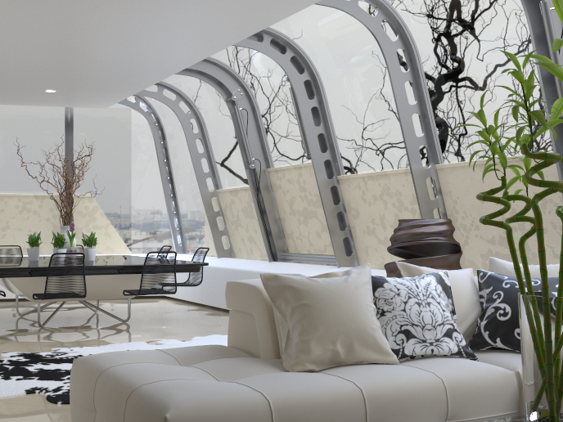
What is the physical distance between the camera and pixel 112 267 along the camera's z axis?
25.4 ft

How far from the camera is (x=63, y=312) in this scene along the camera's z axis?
9.91m

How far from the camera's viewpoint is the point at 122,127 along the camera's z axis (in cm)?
1172

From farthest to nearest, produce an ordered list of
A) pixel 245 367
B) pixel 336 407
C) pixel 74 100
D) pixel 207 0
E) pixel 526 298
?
1. pixel 74 100
2. pixel 207 0
3. pixel 245 367
4. pixel 336 407
5. pixel 526 298

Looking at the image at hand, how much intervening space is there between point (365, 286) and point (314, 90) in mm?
4559

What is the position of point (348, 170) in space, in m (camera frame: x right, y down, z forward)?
(0.72, -0.44, 7.94)

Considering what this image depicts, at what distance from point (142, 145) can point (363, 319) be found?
8.91 meters

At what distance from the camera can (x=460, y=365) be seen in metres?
3.56

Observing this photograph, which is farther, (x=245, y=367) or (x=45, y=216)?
(x=45, y=216)

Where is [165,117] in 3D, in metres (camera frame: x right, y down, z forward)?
(-1.84, -1.49, 11.51)

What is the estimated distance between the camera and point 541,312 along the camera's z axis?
2242mm

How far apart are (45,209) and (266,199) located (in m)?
4.36

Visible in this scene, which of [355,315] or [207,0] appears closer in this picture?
[355,315]

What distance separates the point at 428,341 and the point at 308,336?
652 mm

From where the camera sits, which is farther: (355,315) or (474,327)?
(474,327)

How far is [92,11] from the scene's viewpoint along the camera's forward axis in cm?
580

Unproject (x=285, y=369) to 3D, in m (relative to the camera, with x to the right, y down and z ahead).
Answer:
(0.02, 0.77, 3.50)

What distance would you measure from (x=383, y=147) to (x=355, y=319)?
403cm

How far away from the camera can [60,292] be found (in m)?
7.18

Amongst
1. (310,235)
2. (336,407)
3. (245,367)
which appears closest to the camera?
(336,407)

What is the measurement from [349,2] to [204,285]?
210 inches

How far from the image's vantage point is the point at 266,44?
7651 millimetres

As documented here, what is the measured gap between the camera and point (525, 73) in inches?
225
